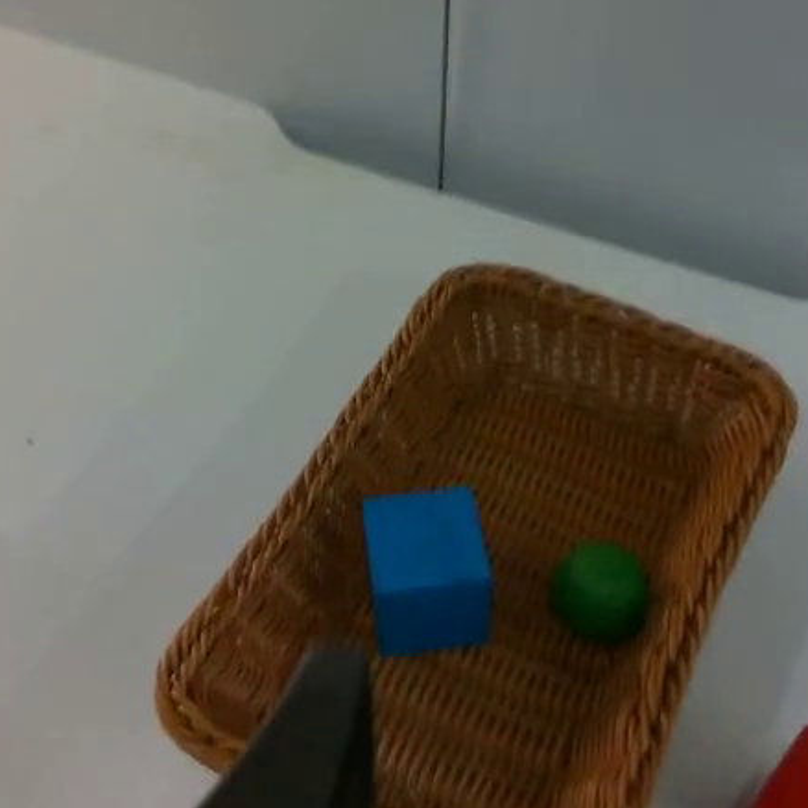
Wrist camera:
I'm wondering how far the green ball located at [600, 591] is from the basket located at [543, 476]. Roughly is fine.

~0.09m.

dist the blue cube located at [427, 569] to the tabletop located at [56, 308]? Roughly is fine.

~0.31m.

How wide is the green ball where the fingers would close on it? Roughly is fine.

~0.04m.

depth from camera for the blue cube
Roughly is fine.

~0.47m.

